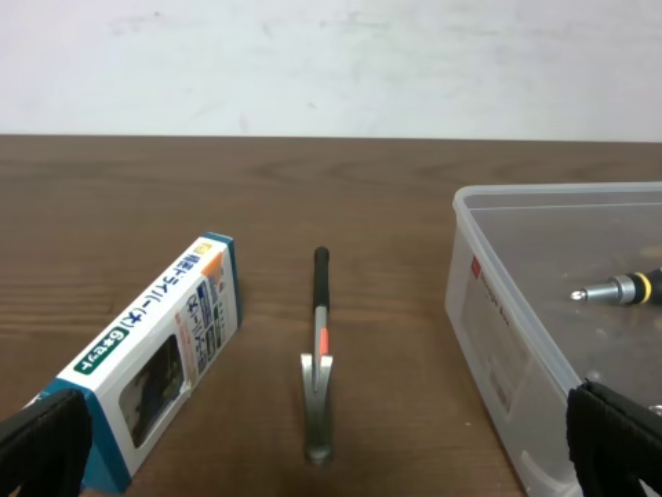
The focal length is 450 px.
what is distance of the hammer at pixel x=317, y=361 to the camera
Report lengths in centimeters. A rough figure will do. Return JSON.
{"estimate_cm": 24}
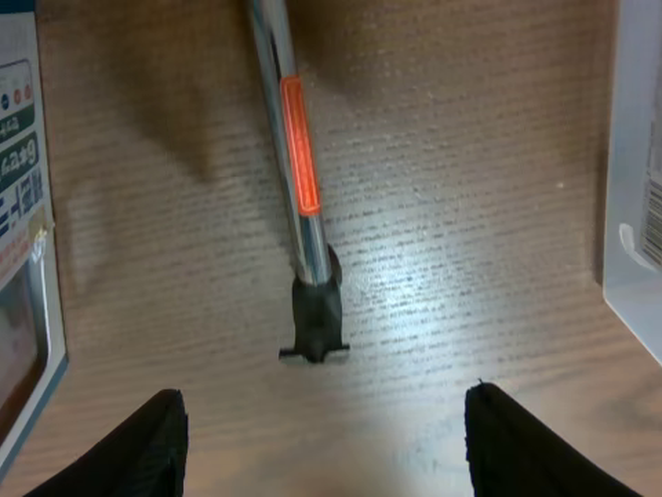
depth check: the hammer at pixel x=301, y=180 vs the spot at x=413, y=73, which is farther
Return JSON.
{"estimate": "spot at x=413, y=73"}
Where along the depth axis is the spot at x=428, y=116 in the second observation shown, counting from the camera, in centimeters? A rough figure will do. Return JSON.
{"estimate_cm": 14}
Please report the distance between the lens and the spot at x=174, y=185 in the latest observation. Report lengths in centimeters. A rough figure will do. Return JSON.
{"estimate_cm": 15}
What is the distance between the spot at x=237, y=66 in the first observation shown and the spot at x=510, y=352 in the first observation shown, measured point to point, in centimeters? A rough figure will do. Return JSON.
{"estimate_cm": 47}
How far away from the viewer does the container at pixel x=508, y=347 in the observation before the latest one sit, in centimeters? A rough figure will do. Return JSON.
{"estimate_cm": 23}
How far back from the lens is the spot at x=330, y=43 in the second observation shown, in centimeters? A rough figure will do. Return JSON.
{"estimate_cm": 13}
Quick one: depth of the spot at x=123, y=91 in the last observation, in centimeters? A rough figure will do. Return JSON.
{"estimate_cm": 13}
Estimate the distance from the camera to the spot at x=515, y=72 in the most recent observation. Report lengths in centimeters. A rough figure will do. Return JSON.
{"estimate_cm": 14}
